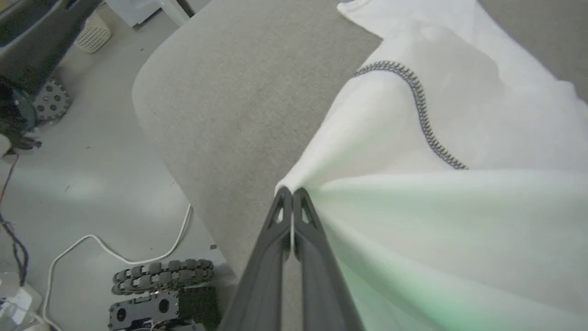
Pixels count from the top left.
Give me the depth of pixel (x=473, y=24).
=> I'd estimate 0.217 m.
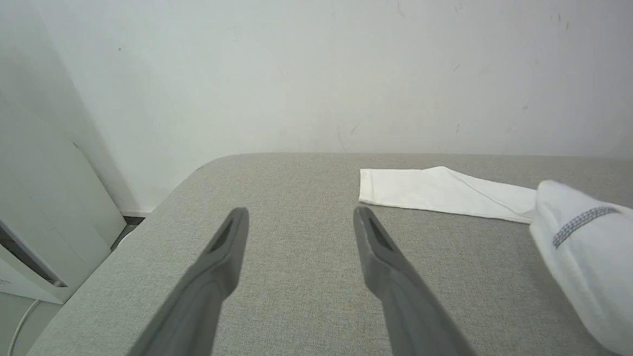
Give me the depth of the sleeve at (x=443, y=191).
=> I'd estimate 0.361 m.
